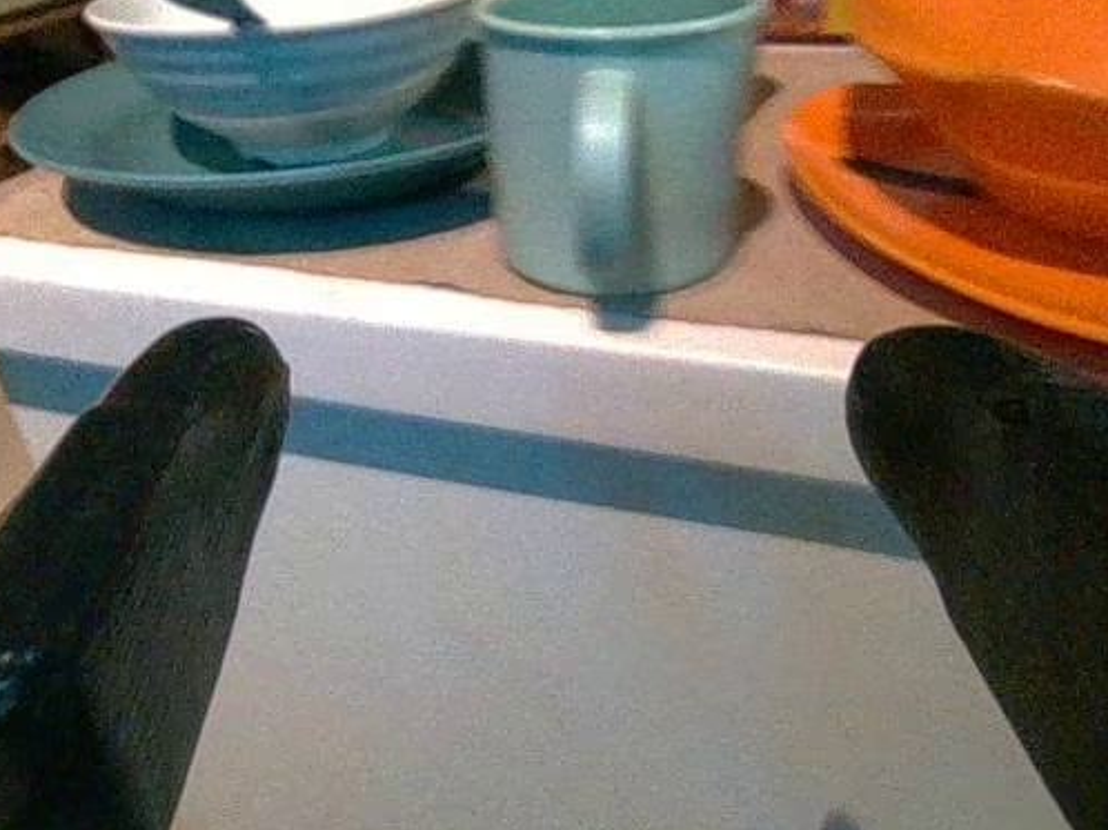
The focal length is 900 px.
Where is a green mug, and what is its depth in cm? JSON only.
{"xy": [621, 125], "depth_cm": 21.2}
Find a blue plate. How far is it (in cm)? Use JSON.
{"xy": [130, 139], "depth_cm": 37.2}
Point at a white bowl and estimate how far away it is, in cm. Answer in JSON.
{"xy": [297, 34], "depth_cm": 29.3}
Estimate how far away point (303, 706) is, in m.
0.40
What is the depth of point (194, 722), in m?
0.08
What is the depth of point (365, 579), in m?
0.34
